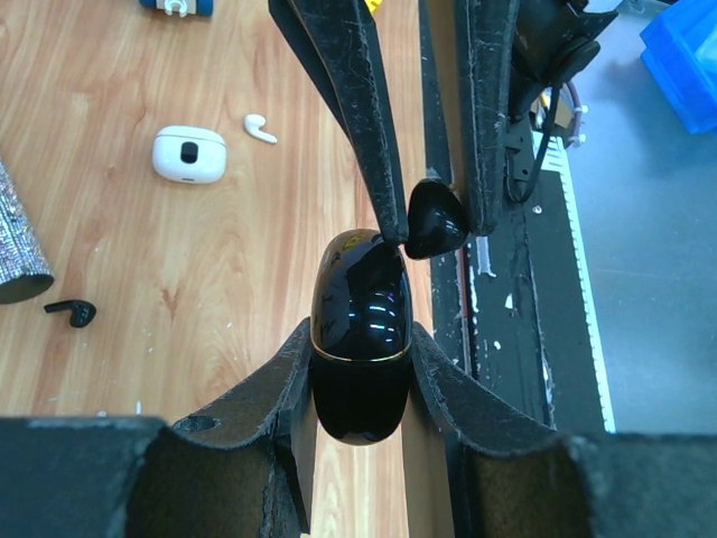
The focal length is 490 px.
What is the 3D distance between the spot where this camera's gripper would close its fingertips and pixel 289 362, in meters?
0.045

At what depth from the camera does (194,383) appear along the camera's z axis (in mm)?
328

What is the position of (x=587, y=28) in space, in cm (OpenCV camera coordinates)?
(18.6, -19.5, 38.8)

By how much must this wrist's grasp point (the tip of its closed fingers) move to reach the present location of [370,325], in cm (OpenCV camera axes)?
(0.1, -0.7, -5.1)

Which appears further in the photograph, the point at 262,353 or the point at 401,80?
the point at 401,80

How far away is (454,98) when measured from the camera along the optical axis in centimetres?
9.6

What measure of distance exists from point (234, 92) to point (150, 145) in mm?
90

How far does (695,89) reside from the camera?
22.39 inches

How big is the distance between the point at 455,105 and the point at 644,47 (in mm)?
713

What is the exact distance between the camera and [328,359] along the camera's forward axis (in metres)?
0.097

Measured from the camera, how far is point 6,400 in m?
0.294

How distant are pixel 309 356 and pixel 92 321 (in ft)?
0.889

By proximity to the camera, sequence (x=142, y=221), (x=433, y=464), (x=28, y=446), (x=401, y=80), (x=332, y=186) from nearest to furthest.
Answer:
(x=28, y=446), (x=433, y=464), (x=142, y=221), (x=332, y=186), (x=401, y=80)

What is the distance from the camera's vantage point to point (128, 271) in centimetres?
34.4

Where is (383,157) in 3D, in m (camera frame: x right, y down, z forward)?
(0.005, -0.022, 0.096)

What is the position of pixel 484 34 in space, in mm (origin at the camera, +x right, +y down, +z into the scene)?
(22, -41, 84)

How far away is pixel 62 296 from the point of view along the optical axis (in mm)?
326

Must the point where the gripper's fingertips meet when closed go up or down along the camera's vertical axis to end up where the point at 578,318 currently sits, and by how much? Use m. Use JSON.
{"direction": "down", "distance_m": 0.027}

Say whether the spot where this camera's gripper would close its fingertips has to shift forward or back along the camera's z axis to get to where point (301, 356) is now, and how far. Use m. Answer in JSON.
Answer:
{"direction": "back", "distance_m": 0.038}

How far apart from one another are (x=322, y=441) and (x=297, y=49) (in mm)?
277

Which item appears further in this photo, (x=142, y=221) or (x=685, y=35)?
(x=685, y=35)

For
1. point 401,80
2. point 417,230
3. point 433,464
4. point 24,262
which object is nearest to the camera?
point 433,464

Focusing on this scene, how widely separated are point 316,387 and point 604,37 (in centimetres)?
70.1

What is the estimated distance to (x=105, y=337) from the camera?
0.323 meters

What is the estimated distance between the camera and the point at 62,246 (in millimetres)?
337

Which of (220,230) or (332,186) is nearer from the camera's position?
(220,230)
